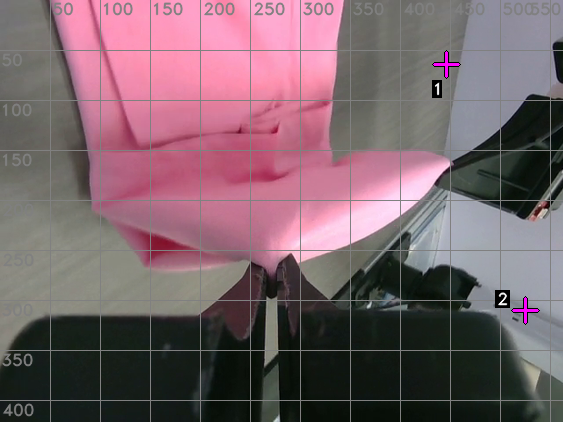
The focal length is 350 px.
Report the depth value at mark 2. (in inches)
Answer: Approx. 31.4 in
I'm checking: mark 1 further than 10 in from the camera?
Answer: Yep
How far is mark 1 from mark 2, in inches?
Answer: Approx. 23.8 in
